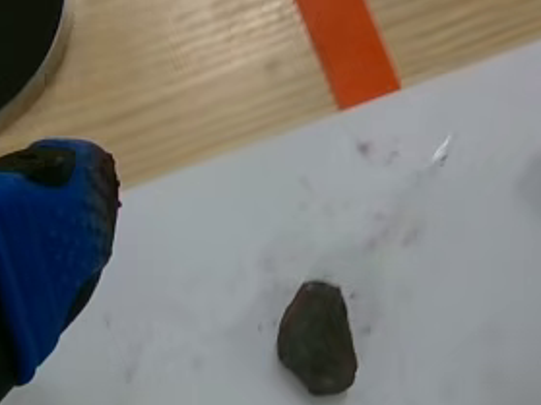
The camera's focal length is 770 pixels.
Estimate the physical length of the small dark rock at [313, 332] from the picture. Use a full sentence.
Answer:
A ruler laid along the small dark rock at [313, 332] would read about 29 mm.
30 mm of clearance, enough for the small dark rock at [313, 332]?
Answer:
yes
What depth does the camera see the small dark rock at [313, 332] at? Use a full sentence.
Answer:
Measured from the camera, the small dark rock at [313, 332] is 191 mm away.
